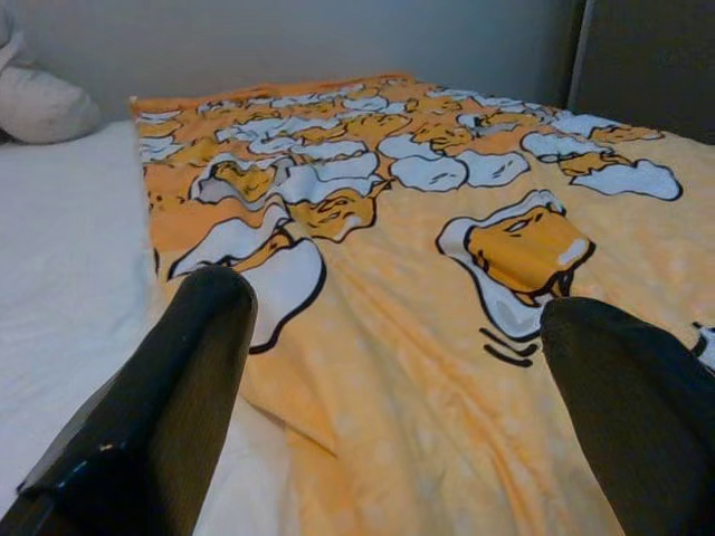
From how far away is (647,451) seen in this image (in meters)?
0.069

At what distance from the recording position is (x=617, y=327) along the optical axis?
0.260 feet

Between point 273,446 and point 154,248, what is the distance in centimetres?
30.2

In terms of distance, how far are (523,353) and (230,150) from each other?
640 millimetres

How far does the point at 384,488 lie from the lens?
23.1 centimetres

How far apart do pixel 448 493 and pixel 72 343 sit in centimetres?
33.3

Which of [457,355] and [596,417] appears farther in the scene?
[457,355]

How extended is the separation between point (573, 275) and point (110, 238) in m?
0.519

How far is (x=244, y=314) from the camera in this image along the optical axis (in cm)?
9.5

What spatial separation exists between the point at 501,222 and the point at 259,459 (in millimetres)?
330

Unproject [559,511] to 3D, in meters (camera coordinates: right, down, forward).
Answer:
(0.105, 0.128, 0.240)

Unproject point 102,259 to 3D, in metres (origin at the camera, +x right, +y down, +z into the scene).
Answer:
(-0.293, -0.011, 0.515)

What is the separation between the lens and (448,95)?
1059 millimetres

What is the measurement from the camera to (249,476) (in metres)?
0.269

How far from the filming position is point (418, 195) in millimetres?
564

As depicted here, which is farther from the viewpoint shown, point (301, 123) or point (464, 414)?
point (301, 123)

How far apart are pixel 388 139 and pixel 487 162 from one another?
8.37 inches

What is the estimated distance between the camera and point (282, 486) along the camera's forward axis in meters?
0.254

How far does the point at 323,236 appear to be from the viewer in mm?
485

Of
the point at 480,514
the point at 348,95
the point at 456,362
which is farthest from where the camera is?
the point at 348,95

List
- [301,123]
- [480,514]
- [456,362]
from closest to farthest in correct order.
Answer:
[480,514]
[456,362]
[301,123]

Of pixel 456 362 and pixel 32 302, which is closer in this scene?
pixel 456 362

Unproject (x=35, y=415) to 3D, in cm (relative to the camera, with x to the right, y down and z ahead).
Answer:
(-22.8, 10.3, 31.9)
